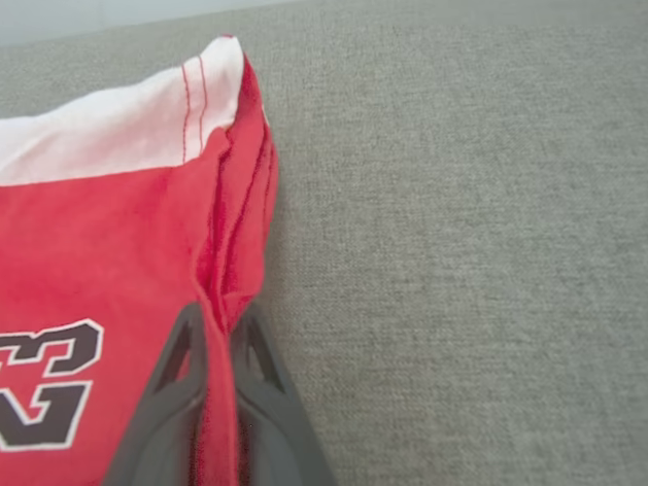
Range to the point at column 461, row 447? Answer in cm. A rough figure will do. I'd say 11 cm.
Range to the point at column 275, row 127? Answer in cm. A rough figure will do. I'd say 18 cm.
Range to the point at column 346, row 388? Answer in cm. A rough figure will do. I'd say 12 cm.
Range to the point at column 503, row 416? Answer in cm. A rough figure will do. I'd say 11 cm.
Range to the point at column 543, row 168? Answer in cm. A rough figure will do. I'd say 16 cm.
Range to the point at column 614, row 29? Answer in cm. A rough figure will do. I'd say 20 cm.
